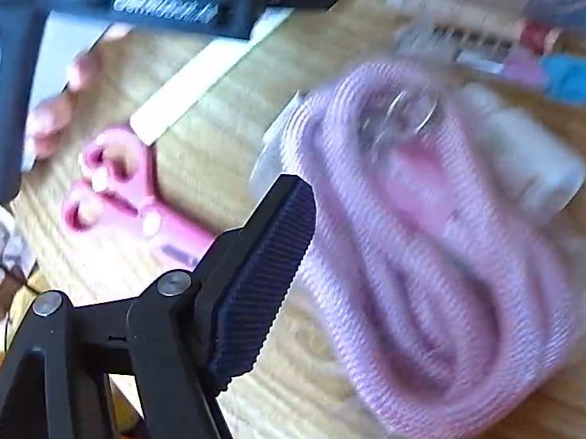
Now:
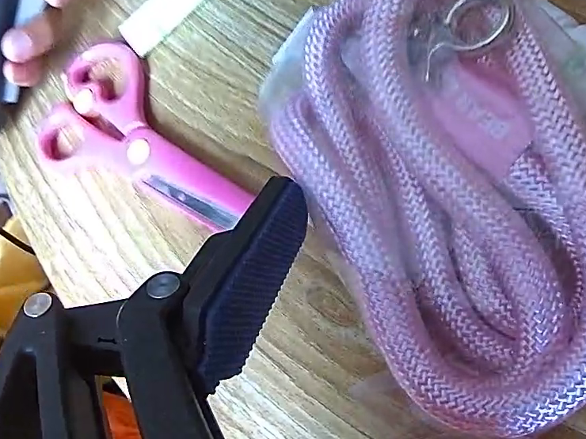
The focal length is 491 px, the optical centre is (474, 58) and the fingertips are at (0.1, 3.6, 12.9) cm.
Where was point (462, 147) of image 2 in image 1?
[405, 214]
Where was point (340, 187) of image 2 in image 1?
[314, 248]
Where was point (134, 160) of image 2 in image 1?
[148, 231]
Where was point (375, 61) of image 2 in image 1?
[335, 147]
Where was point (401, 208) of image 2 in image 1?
[361, 261]
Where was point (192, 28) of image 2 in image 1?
[192, 118]
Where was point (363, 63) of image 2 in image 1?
[327, 149]
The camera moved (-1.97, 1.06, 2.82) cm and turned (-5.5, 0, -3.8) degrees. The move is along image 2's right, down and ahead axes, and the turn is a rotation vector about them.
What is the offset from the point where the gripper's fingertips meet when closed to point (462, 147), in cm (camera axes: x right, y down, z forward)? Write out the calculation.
Same point in image 1: (405, 214)
Lens distortion: small
With the camera's turn undone = (405, 214) rotated by (5.5, 0, 3.8) degrees = (398, 159)
Disparity in x = 398 - 462 = -64 px
Pixels from centre = 398 - 474 = -76 px
Depth = (focal length × move right - pixels from centre × move ahead) / disparity = (491 × (-1.97) - (-76) × 2.82) / (-64) = (-967.27 - (-214.32)) / (-64) = -752.95 / (-64) = 11.8 cm
Right of the camera = (x - centre x) × depth / focal length = (462 - 474) × 11.8 / 491 = -0.3 cm
Down from the camera = (y - centre y) × depth / focal length = (147 - 58) × 11.8 / 491 = 2.1 cm
From the fingertips = (right, down, depth) - fingertips = (-0.3, 2.1, 11.8) - (0.1, 3.6, 12.9) = (-0.4, -1.5, -1.1) cm
Between the fingers? maybe
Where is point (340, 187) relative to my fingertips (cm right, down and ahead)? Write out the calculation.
Same point in image 1: (314, 248)
Lens distortion: too large to triangulate
Estimated depth ≈ 11.0 cm
Right of the camera ≈ -3.2 cm
Down from the camera ≈ 3.0 cm
From the fingertips = (right, down, depth) - fingertips = (-3.2, 3.0, 11.0) - (0.1, 3.6, 12.9) = (-3.3, -0.6, -1.9) cm
Between the fingers? maybe
